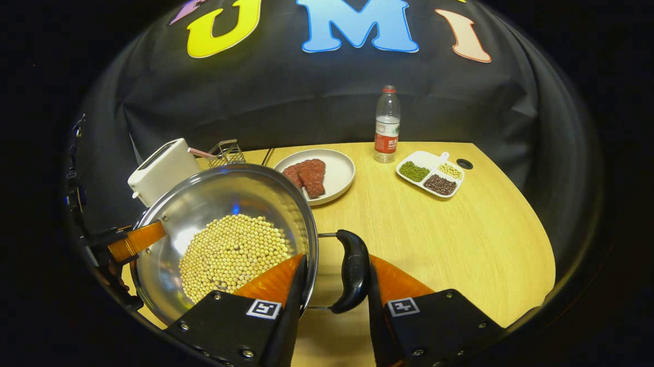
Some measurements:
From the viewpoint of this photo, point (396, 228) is 290 millimetres away.
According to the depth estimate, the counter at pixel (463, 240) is 237 millimetres from the camera.
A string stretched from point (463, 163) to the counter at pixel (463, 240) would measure 284 millimetres.
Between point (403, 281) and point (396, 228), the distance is 220 millimetres.
